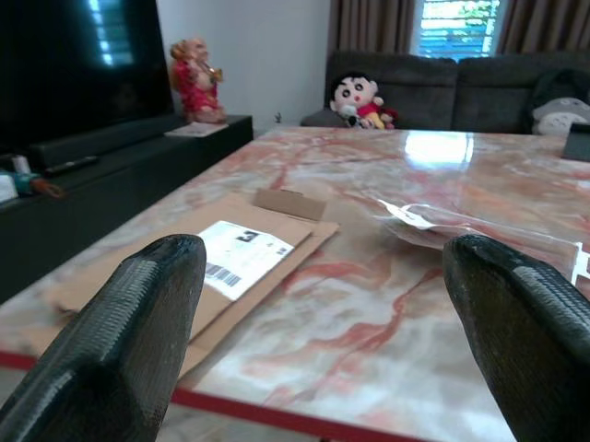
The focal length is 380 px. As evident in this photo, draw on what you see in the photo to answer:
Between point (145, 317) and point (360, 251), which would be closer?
point (145, 317)

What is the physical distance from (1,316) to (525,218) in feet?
1.814

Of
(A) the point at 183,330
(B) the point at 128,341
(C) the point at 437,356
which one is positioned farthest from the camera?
(C) the point at 437,356

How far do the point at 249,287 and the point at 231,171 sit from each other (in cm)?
36.6

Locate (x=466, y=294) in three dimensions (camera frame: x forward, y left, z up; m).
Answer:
(0.087, -0.040, -0.017)

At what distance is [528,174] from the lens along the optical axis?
618mm

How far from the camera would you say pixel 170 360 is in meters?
0.076

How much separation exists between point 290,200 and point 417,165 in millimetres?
302

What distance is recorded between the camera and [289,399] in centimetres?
23.2

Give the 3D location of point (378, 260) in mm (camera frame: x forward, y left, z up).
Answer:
(375, -81, -39)

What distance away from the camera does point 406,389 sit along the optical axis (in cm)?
23.6

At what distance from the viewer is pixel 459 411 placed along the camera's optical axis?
0.730ft

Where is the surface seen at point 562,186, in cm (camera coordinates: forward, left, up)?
(56.5, -40.5, 5.4)

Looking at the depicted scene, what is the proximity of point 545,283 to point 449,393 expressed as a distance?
0.199 metres

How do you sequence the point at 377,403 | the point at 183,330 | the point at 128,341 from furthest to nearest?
the point at 377,403, the point at 183,330, the point at 128,341

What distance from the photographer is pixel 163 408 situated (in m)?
0.075

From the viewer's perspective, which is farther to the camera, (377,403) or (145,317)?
(377,403)

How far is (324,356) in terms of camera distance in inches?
10.32

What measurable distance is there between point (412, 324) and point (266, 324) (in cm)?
11.3

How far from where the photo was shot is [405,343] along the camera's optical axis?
27.3 cm

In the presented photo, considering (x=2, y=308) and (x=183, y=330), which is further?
(x=2, y=308)

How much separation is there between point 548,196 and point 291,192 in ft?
1.203

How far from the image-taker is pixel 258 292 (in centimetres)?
31.8
